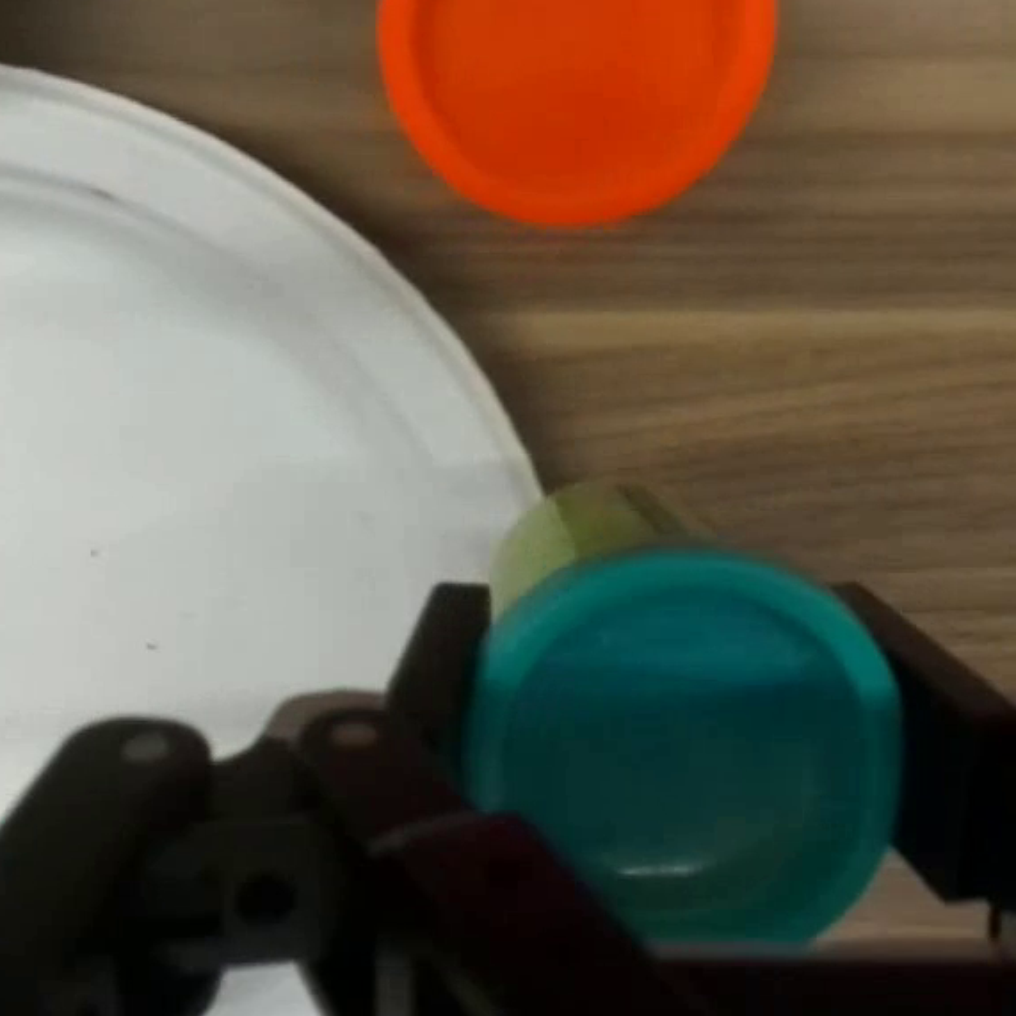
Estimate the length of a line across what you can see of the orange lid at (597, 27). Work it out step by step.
Actual size ≈ 5.1 cm
Opposite edges: (378, 27), (776, 27)
Size in pixels = 776 − 378 = 398 px
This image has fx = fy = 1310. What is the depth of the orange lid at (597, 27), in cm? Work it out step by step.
Distance = focal length × actual size / size in pixels = 1310 × 5.1 / 398 = 16.8 cm
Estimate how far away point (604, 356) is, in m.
0.24
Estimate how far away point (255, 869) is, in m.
0.11
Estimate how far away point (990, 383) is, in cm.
24.1
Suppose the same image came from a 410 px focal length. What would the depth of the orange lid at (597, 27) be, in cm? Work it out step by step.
Distance = focal length × actual size / size in pixels = 410 × 5.1 / 398 = 5.3 cm
